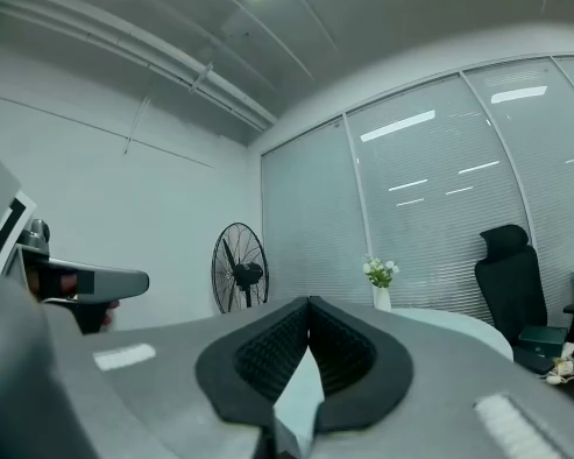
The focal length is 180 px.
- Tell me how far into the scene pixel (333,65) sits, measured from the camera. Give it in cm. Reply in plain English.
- Seen from the camera, pixel (333,65) lies at a depth of 143.7 cm.
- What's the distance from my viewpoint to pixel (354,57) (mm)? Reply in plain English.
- Along the camera's viewing axis, pixel (354,57) is 1273 mm out.
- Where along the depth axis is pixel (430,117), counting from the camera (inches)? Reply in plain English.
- The range from the camera to pixel (430,117) is 34.7 in.
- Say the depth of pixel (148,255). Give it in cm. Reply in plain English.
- The z-distance from the camera to pixel (148,255) is 125.8 cm.
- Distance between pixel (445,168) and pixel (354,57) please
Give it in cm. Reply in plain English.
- The estimated distance from pixel (354,57) to pixel (445,168) is 154.8 cm.
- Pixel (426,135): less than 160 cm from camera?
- yes
